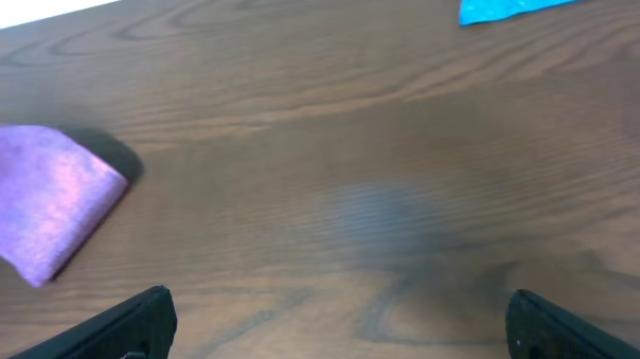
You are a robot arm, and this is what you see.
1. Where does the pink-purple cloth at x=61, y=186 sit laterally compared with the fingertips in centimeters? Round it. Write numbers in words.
Twenty-six centimetres to the left.
